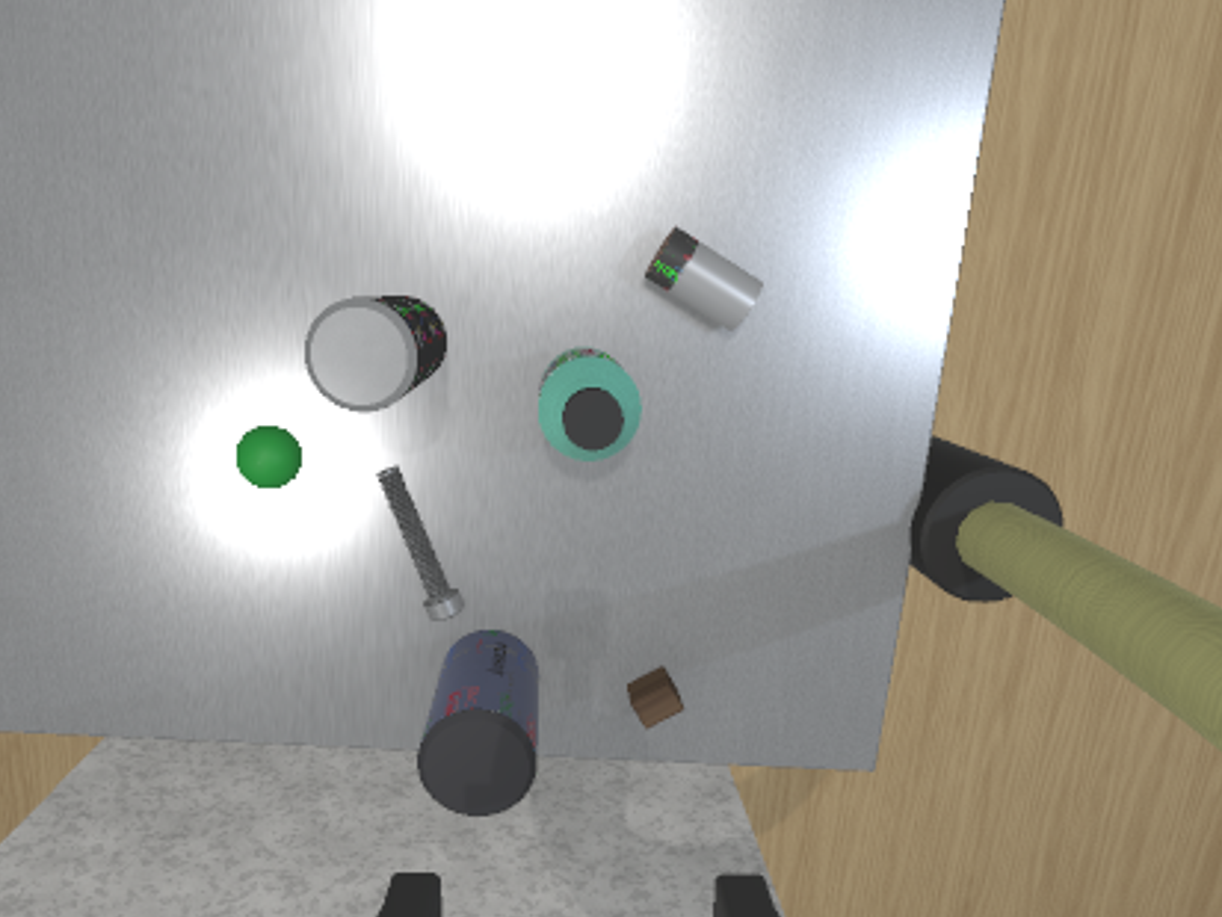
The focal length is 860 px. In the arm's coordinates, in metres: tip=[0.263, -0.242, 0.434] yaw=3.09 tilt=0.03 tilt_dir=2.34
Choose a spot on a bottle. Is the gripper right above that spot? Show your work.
Bottle: pixel (587, 403)
Going straight down, the gripper lands at: (556, 465)
Offset right in the picture ~ 0.014 m
Offset up in the picture ~ 0.055 m
Picture right, in the arm's axes = (cos(yaw), sin(yaw)) = (cos(3.09), sin(3.09)) = (-0.999, 0.052)
Picture up, in the arm's axes = (-sin(yaw), cos(yaw)) = (-0.052, -0.999)
Move = offset right * picture right + offset up * picture up = 0.014 * (-0.999, 0.052) + 0.055 * (-0.052, -0.999) = (-0.017, -0.054) m
New position = tip + move = (0.263, -0.242) + (-0.017, -0.054) = (0.246, -0.296) m
Length of the move = sqrt((-0.017)**2 + (-0.054)**2) = 0.057 m
Lined up (within 0.02 m)? 0.057 >= 0.02, so no
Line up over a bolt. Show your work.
Bolt: pixel (421, 548)
Going straight down, the gripper lands at: (556, 465)
Offset right in the picture ~ -0.087 m
Offset up in the picture ~ -0.049 m
Picture right, in the arm's axes = (cos(yaw), sin(yaw)) = (cos(3.09), sin(3.09)) = (-0.999, 0.052)
Picture up, in the arm's axes = (-sin(yaw), cos(yaw)) = (-0.052, -0.999)
Move = offset right * picture right + offset up * picture up = -0.087 * (-0.999, 0.052) + (-0.049) * (-0.052, -0.999) = (0.089, 0.044) m
New position = tip + move = (0.263, -0.242) + (0.089, 0.044) = (0.352, -0.198) m
Length of the move = sqrt(0.089**2 + 0.044**2) = 0.099 m
Lined up to begin with (within 0.02 m)? 0.099 >= 0.02, so no
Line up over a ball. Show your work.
Ball: pixel (267, 457)
Going straight down, the gripper lands at: (556, 465)
Offset right in the picture ~ -0.171 m
Offset up in the picture ~ 0.015 m
Picture right, in the arm's axes = (cos(yaw), sin(yaw)) = (cos(3.09), sin(3.09)) = (-0.999, 0.052)
Picture up, in the arm's axes = (-sin(yaw), cos(yaw)) = (-0.052, -0.999)
Move = offset right * picture right + offset up * picture up = -0.171 * (-0.999, 0.052) + 0.015 * (-0.052, -0.999) = (0.170, -0.024) m
New position = tip + move = (0.263, -0.242) + (0.170, -0.024) = (0.433, -0.266) m
Length of the move = sqrt(0.170**2 + (-0.024)**2) = 0.172 m
Lined up to begin with (within 0.02 m)? 0.172 >= 0.02, so no
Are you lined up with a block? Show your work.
Block: pixel (655, 696)
Going straight down, the gripper lands at: (556, 465)
Offset right in the picture ~ 0.063 m
Offset up in the picture ~ -0.147 m
Picture right, in the arm's axes = (cos(yaw), sin(yaw)) = (cos(3.09), sin(3.09)) = (-0.999, 0.052)
Picture up, in the arm's axes = (-sin(yaw), cos(yaw)) = (-0.052, -0.999)
Move = offset right * picture right + offset up * picture up = 0.063 * (-0.999, 0.052) + (-0.147) * (-0.052, -0.999) = (-0.055, 0.150) m
New position = tip + move = (0.263, -0.242) + (-0.055, 0.150) = (0.208, -0.092) m
Length of the move = sqrt((-0.055)**2 + 0.150**2) = 0.160 m
Lined up (within 0.02 m)? 0.160 >= 0.02, so no
